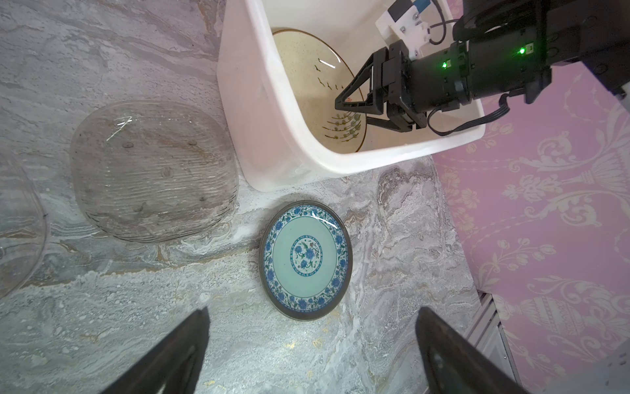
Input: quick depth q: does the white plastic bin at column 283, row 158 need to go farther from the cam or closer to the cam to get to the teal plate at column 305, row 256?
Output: Farther.
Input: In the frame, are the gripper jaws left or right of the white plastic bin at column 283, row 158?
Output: Right.
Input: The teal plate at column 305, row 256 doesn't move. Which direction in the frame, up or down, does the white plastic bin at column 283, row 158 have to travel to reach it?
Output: Down.
